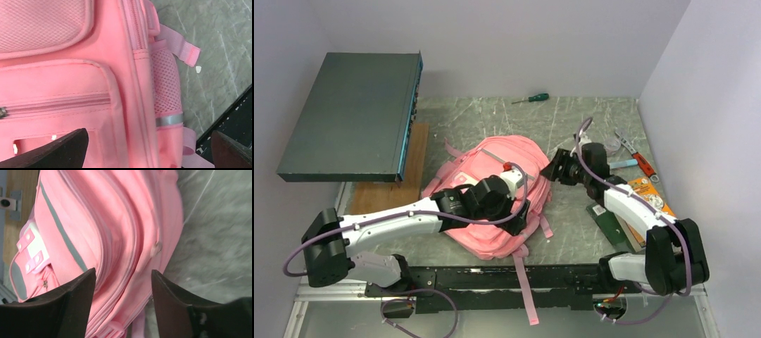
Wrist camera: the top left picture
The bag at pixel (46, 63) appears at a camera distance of 17.1cm.
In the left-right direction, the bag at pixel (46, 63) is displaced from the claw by 8.3cm left.
